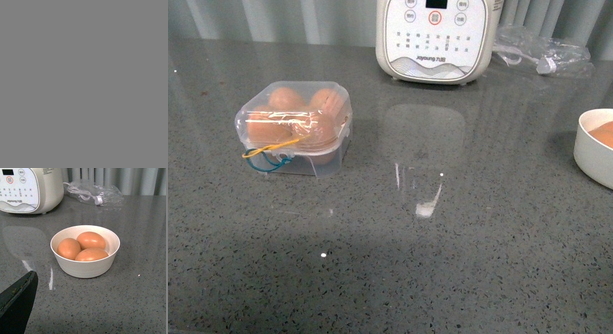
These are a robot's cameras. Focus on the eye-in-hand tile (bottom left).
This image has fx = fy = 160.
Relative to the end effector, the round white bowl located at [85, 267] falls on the left.
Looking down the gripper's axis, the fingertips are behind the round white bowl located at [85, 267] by 11.0 cm.
